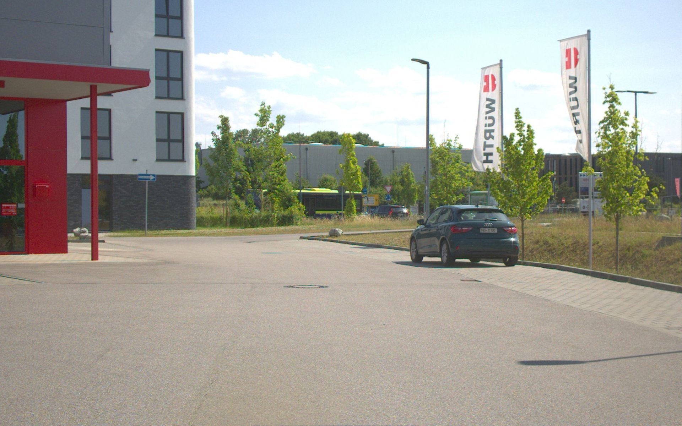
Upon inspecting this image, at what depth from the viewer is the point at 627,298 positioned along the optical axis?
1870 cm

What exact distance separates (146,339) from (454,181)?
3417 cm

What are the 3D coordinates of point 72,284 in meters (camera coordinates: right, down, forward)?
(-4.53, 1.28, 20.70)

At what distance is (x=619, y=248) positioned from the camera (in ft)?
132

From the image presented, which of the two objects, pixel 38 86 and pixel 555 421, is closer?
pixel 555 421

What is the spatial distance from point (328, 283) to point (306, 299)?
3.11 metres

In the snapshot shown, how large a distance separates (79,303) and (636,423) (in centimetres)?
1058

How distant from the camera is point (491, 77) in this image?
149ft

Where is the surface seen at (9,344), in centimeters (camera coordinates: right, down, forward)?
(-339, 139, 1255)

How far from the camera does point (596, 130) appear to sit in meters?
37.6

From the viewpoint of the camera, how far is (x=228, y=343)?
42.1 feet

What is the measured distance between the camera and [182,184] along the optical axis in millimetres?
62780

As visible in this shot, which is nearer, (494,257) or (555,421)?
(555,421)

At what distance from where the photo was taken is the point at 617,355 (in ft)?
38.6

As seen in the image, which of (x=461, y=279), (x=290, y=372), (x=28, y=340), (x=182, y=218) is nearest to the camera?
(x=290, y=372)

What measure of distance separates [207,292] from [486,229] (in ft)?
31.3

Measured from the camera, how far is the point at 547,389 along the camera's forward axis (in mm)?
9605

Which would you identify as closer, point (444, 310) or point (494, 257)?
point (444, 310)

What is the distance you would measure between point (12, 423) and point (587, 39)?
105 ft

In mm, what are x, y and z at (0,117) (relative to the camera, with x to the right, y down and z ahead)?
(-8533, -2279, 30696)

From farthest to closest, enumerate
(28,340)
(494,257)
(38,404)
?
(494,257)
(28,340)
(38,404)

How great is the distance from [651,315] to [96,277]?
10.4 m

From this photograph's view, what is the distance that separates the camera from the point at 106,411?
28.5 feet
